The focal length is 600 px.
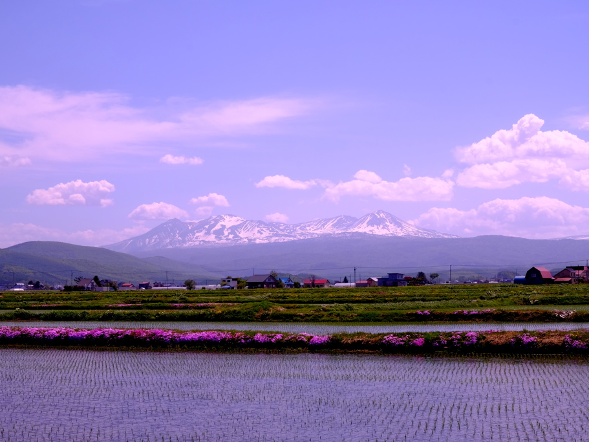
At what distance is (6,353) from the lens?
32.7 metres

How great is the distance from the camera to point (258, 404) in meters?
18.6

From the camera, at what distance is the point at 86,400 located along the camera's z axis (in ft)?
64.3

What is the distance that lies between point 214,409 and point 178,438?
3.06m

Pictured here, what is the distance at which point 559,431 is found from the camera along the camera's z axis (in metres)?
14.8

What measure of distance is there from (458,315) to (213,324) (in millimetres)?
17438

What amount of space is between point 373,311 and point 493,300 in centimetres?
1738

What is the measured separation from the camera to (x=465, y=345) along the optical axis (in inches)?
1085

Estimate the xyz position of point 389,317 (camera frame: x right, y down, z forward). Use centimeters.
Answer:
(676, 686, 4257)

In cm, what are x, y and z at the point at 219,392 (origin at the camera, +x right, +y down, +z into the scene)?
(-256, 585, 2041)

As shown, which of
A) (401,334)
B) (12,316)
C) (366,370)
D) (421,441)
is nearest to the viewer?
(421,441)

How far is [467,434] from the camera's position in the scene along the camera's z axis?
14.8 m

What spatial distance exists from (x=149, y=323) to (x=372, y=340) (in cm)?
2224

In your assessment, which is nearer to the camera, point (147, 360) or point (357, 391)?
point (357, 391)

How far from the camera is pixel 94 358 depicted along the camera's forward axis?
2940cm

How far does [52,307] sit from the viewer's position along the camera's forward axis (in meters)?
64.9

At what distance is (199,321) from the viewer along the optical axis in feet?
154

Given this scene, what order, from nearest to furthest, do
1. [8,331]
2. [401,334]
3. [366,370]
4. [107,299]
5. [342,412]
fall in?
[342,412] → [366,370] → [401,334] → [8,331] → [107,299]

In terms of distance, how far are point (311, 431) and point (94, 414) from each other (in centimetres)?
676

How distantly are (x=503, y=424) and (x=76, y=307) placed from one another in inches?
2197

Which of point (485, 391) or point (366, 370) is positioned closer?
point (485, 391)

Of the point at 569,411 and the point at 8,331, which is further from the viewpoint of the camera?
the point at 8,331

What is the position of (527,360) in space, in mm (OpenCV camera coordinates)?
(9838, 5880, 25269)
